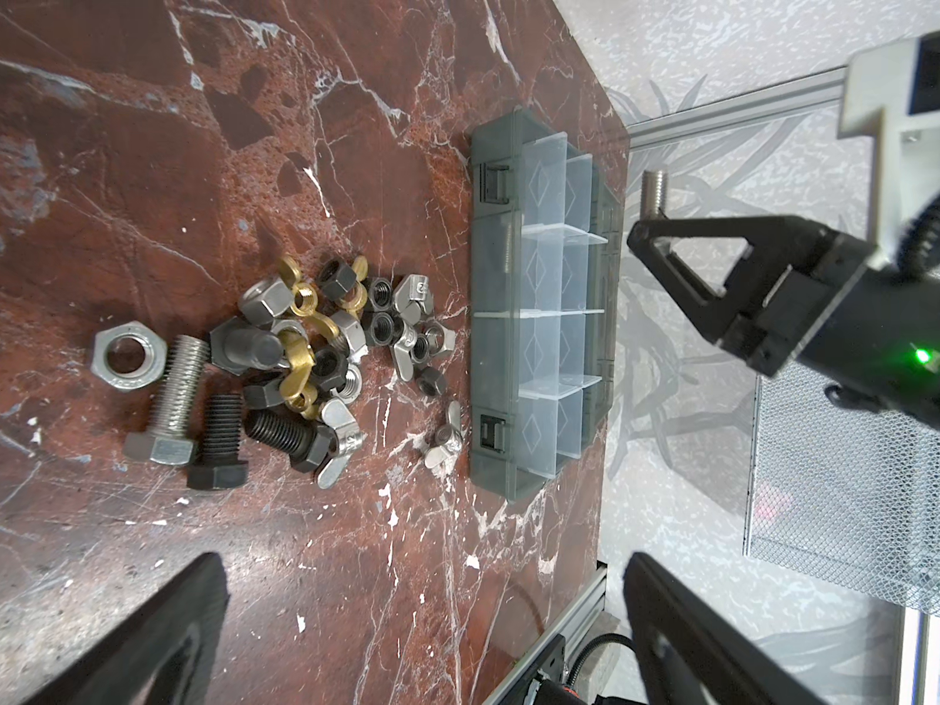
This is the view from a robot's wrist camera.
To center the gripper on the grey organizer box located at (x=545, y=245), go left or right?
From what I can see, right.
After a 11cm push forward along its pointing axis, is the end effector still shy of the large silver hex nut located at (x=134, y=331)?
nope
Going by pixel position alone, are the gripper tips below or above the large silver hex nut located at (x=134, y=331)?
The gripper tips appear below the large silver hex nut located at (x=134, y=331) in the frame.
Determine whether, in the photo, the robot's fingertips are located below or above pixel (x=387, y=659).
In the photo, the robot's fingertips are above pixel (x=387, y=659).
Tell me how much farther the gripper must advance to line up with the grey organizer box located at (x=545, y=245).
Around 0.30m forward.
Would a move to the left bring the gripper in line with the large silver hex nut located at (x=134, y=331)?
yep
